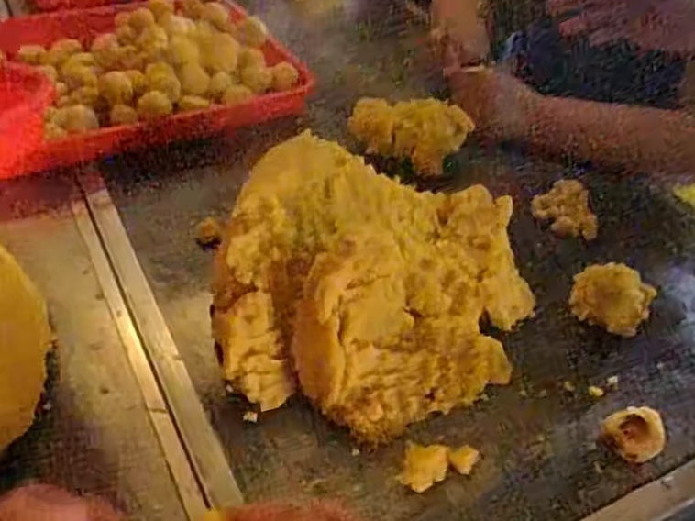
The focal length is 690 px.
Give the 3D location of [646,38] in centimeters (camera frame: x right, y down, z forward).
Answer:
(35.2, -26.2, 80.7)

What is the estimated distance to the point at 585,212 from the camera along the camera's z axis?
0.72 m

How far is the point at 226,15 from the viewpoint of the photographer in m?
0.91

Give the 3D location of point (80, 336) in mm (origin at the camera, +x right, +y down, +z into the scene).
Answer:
(-218, 62, 560)

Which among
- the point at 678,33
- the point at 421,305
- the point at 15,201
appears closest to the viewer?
the point at 421,305

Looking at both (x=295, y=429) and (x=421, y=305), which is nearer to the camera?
(x=295, y=429)

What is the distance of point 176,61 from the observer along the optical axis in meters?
0.78

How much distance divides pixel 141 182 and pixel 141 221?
5.0 cm

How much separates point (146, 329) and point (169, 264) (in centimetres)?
8.4

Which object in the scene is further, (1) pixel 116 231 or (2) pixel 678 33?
(2) pixel 678 33

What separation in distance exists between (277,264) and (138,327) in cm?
13.6

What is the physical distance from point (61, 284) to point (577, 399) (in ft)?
1.45

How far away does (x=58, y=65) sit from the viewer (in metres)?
0.83

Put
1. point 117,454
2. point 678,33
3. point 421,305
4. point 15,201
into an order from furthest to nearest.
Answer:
point 678,33, point 15,201, point 421,305, point 117,454

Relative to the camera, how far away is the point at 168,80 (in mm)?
750

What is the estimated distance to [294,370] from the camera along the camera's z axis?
0.53 meters

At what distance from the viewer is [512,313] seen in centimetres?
60.5

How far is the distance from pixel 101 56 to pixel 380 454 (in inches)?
24.27

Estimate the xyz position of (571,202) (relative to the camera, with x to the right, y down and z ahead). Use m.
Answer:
(0.240, -0.062, 0.733)

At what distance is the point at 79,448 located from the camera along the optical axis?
48.9cm

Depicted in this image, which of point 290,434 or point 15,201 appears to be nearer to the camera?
point 290,434

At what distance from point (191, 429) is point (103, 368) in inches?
3.65

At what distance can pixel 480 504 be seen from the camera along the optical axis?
0.49m
